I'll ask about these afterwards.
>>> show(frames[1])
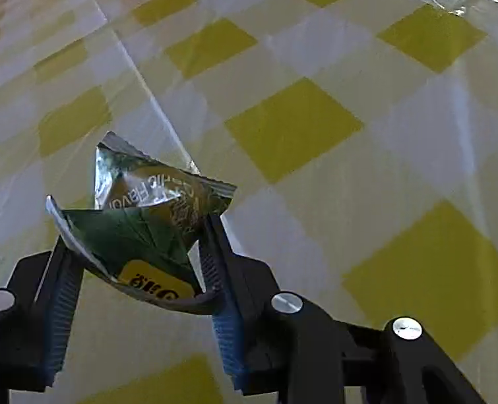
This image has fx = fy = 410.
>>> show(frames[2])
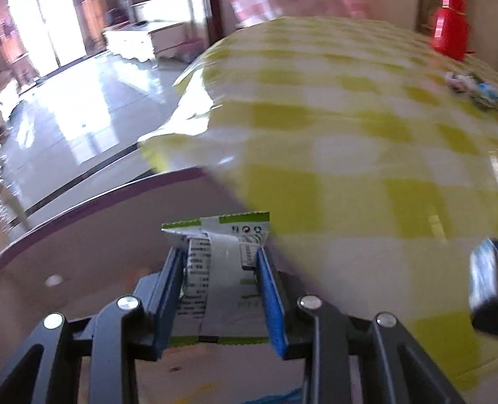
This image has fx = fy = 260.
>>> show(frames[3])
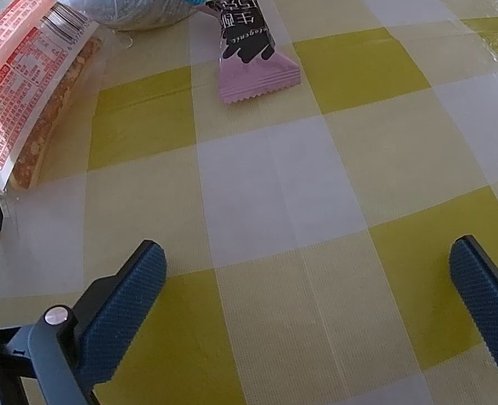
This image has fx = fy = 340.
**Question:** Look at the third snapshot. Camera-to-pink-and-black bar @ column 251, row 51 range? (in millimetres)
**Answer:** 146

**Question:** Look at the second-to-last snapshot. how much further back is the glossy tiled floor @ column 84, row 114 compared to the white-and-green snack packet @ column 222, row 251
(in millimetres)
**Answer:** 1901

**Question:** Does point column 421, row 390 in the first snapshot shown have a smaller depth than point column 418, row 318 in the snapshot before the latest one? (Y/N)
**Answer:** Y

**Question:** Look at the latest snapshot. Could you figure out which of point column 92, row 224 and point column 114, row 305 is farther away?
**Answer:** point column 92, row 224

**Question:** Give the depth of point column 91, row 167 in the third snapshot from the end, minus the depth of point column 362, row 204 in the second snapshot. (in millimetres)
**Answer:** 53

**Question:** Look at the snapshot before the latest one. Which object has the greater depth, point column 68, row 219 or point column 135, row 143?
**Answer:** point column 135, row 143

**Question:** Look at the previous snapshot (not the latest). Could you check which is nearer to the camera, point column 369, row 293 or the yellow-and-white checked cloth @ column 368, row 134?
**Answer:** point column 369, row 293

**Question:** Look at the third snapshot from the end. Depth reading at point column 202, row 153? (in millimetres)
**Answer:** 212

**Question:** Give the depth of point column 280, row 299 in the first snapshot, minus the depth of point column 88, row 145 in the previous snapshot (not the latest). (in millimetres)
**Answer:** -1560

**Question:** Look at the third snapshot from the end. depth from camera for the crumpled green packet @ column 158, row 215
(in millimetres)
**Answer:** 104

